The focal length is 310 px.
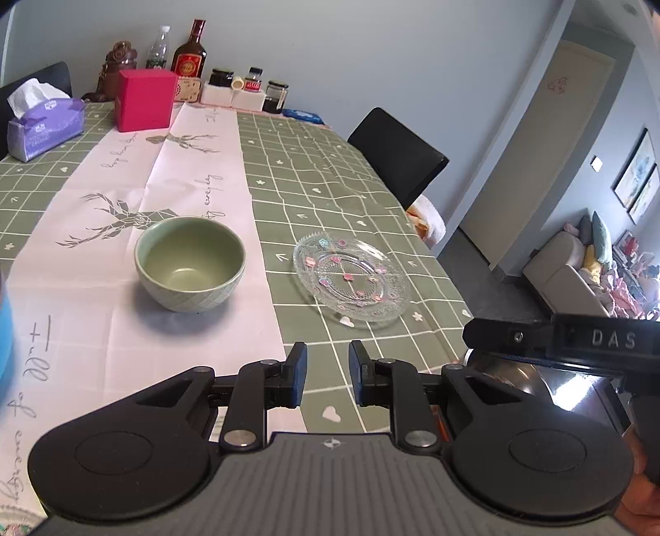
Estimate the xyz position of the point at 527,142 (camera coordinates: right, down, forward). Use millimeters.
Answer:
(1641, -1108, 2011)

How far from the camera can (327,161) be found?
0.65 metres

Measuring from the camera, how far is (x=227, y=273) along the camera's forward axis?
27.3 centimetres

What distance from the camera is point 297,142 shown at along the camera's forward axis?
68.8cm

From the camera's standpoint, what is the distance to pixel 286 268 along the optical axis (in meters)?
0.35

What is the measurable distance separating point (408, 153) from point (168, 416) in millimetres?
702

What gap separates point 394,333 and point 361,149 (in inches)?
25.45

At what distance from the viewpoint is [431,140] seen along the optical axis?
1.16 m

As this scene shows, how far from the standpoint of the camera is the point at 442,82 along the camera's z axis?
3.181 ft

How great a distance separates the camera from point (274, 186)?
48.5 centimetres

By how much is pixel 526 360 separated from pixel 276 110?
0.94m

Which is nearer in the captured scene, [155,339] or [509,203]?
[155,339]

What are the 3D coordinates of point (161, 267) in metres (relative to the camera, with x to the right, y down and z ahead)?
(-0.159, -0.007, 0.258)

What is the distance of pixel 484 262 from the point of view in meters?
2.43

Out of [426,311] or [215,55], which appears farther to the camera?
[215,55]

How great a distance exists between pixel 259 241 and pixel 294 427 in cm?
22.4

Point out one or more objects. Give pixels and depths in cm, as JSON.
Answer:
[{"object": "green ceramic bowl", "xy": [190, 262], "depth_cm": 27.9}, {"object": "red box", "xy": [144, 99], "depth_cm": 45.4}]
